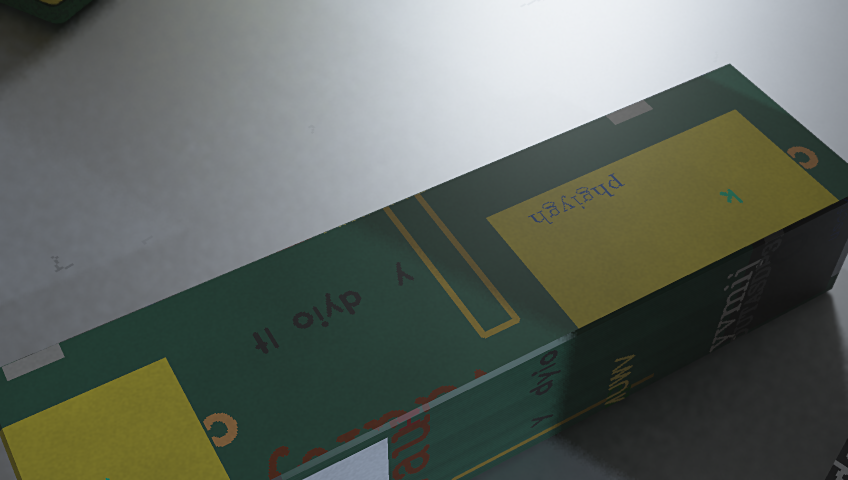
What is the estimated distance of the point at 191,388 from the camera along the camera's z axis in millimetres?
198

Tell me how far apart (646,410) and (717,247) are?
4.0cm

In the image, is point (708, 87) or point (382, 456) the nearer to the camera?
point (382, 456)

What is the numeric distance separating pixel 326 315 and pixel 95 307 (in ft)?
0.236

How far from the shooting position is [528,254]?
0.718 ft

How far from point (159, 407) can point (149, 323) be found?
0.019m

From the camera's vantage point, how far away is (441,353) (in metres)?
0.203

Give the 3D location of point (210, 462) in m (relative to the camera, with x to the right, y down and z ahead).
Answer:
(-0.036, 0.037, 0.188)

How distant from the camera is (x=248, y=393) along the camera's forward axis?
0.646ft

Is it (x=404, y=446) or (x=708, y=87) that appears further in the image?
(x=708, y=87)

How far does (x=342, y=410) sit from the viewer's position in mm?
195

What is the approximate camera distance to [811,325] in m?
0.252

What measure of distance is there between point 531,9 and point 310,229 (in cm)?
10.5

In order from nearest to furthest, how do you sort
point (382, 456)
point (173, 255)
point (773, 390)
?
point (382, 456), point (773, 390), point (173, 255)

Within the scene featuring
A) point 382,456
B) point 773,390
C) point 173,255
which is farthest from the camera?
point 173,255

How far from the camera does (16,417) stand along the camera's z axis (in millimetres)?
193

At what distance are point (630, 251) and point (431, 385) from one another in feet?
0.165

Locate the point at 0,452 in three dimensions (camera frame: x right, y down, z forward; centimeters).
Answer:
(-8.6, 4.3, 22.9)

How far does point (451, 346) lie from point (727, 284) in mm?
61

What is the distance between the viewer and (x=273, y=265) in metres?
0.216

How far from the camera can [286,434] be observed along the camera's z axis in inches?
7.54

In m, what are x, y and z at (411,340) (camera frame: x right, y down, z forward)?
(-0.002, 0.018, 0.205)
